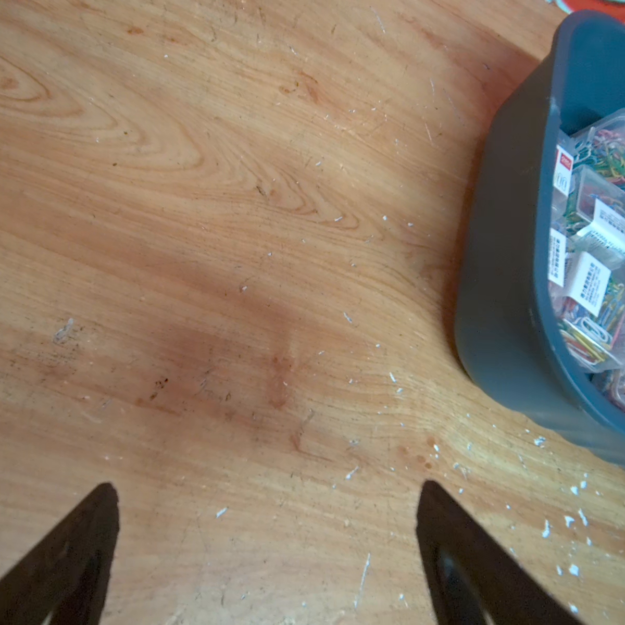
shift to point the jaws at the storage box at x=507, y=272: right: 11 centimeters; up: 3 centimeters
the storage box at x=507, y=272 approach depth from fingertips: 9 centimeters
